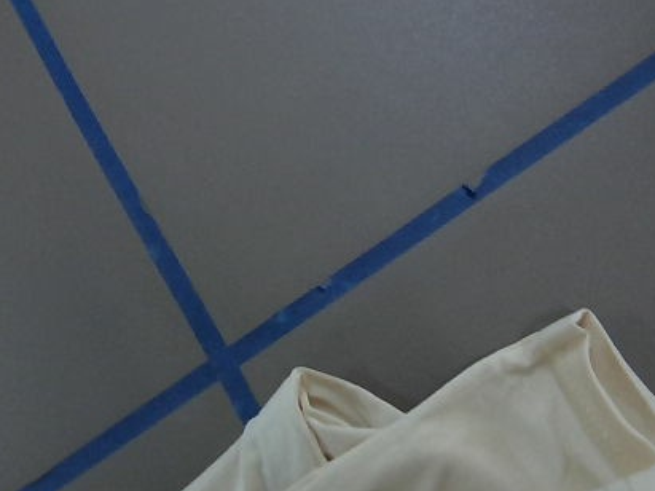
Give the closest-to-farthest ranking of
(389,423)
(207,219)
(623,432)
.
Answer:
(623,432), (389,423), (207,219)

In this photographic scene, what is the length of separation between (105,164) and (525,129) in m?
0.196

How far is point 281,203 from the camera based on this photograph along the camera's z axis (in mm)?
329

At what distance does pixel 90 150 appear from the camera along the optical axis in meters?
0.364

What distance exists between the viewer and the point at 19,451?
334 mm

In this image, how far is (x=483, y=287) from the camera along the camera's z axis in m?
0.295

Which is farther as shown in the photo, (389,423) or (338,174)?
(338,174)

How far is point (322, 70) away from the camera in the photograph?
34.0 centimetres

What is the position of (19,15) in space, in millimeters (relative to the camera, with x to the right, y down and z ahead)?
(-161, -121, 398)

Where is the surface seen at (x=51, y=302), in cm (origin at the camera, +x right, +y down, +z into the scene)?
(-12.7, 2.6, 34.9)

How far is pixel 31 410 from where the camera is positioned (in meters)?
0.338

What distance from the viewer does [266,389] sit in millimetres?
310

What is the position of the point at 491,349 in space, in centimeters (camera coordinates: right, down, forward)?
(6.5, 4.1, 28.8)

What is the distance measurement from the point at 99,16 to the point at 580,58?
239 millimetres

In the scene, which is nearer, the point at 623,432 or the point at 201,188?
the point at 623,432

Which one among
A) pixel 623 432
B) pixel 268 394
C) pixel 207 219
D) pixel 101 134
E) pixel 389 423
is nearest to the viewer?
pixel 623 432

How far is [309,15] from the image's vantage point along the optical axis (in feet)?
1.145

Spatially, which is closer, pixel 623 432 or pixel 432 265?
pixel 623 432

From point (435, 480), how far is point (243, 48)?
0.215m

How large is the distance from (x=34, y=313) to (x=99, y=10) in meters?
0.156

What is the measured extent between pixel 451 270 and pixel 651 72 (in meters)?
0.116

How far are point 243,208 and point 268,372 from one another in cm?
7.5

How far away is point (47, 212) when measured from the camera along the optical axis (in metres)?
0.362
